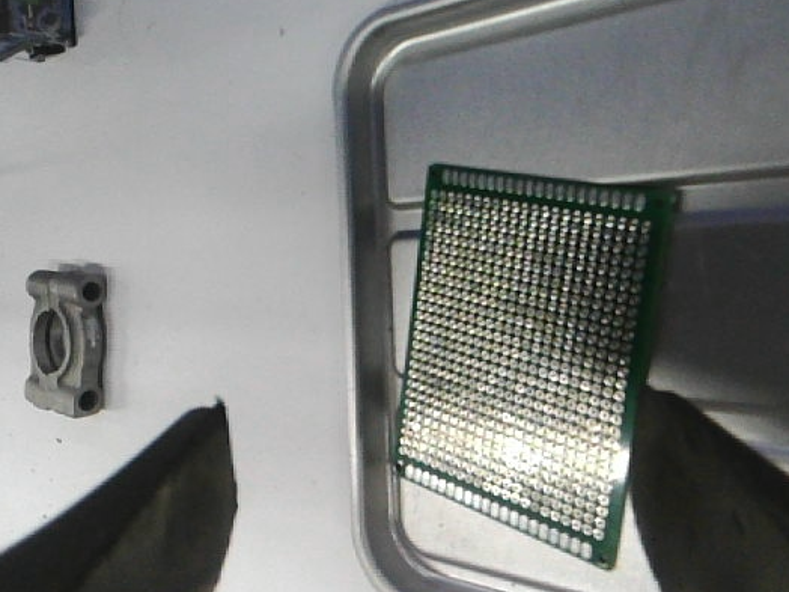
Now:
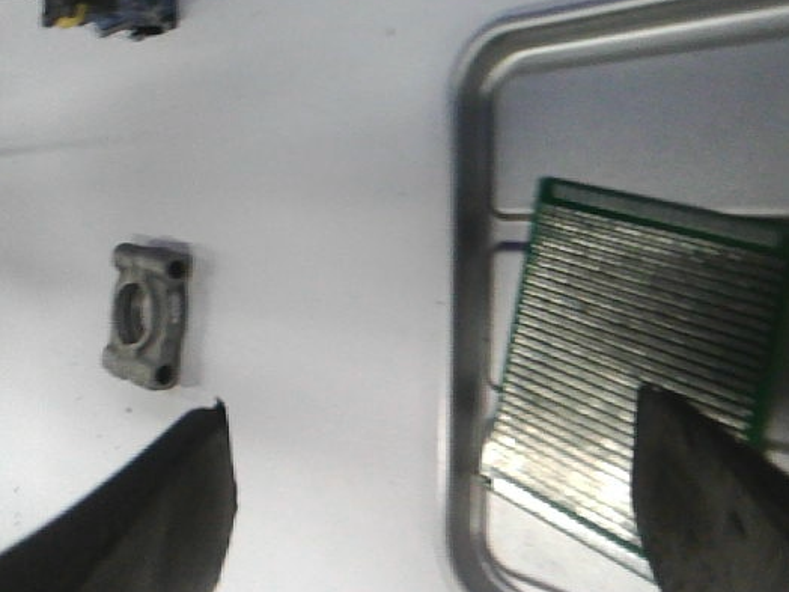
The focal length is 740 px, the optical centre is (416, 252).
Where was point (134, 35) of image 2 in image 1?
[34, 56]
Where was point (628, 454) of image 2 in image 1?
[522, 424]
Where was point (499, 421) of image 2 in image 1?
[406, 408]
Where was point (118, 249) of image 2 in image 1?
[32, 277]
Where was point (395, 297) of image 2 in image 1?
[303, 296]
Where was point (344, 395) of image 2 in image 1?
[261, 400]
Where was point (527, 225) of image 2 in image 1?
[421, 212]
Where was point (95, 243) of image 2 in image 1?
[11, 273]
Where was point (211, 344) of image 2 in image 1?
[130, 362]
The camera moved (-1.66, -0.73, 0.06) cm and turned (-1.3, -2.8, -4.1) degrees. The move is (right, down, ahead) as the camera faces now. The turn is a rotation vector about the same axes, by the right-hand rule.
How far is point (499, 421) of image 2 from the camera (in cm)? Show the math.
Match in image 1: (406, 408)
Lens distortion: small
Without the rotation = (406, 408) rotated by (1.3, 2.8, 4.1) degrees = (432, 391)
Shift in x = 432 − 499 = -67 px
Pixels from centre = 432 − 416 = 16 px
Depth = (focal length × move right − pixels from centre × move ahead) ÷ shift = (740 × (-1.66) − 16 × 0.06) ÷ (-67) = (-1228.4 − 0.96) ÷ (-67) = -1229.36 ÷ (-67) = 18.3 cm
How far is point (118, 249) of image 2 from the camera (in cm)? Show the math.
Match in image 1: (32, 277)
Lens distortion: small
Without the rotation = (32, 277) rotated by (1.3, 2.8, 4.1) degrees = (77, 234)
Shift in x = 77 − 118 = -41 px
Pixels from centre = 77 − 416 = -339 px
Depth = (focal length × move right − pixels from centre × move ahead) ÷ shift = (740 × (-1.66) − (-339) × 0.06) ÷ (-41) = (-1228.4 − (-20.34)) ÷ (-41) = -1208.06 ÷ (-41) = 29.5 cm
